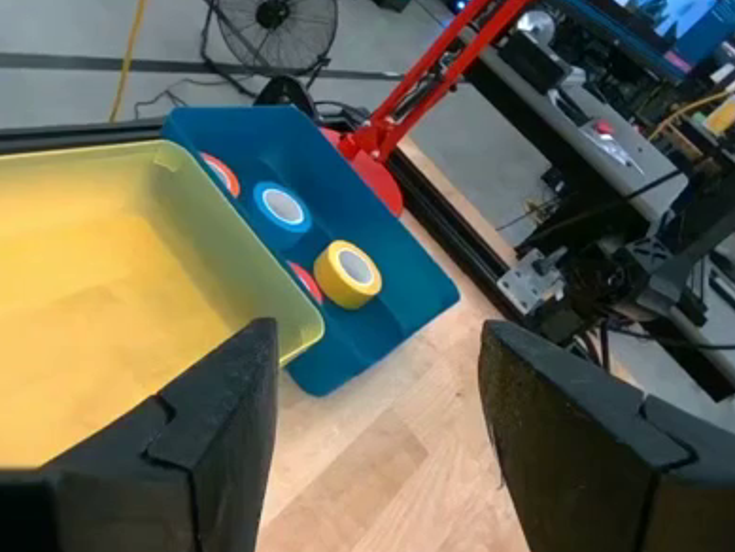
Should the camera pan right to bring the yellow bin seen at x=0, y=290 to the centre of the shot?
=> no
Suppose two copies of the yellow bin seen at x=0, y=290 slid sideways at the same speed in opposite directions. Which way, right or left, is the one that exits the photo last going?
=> right
